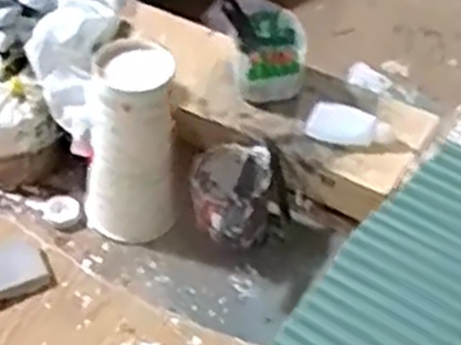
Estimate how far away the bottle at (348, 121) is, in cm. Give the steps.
Edge pixels: (306, 121), (393, 138)
Actual size ≈ 7.5 cm
Size in the image = √((393 − 306)² + (138 − 121)²) = 89 px
Focal length ≈ 900 px
Distance from the camera = focal length × actual size ÷ size in the image = 900 × 7.5 ÷ 89 = 75.8 cm
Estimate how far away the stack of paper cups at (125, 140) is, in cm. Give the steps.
Edge pixels: (130, 38), (130, 244)
Actual size ≈ 17.3 cm
Size in the image = 244 − 38 = 206 px
Distance from the camera = focal length × actual size ÷ size in the image = 900 × 17.3 ÷ 206 = 75.6 cm
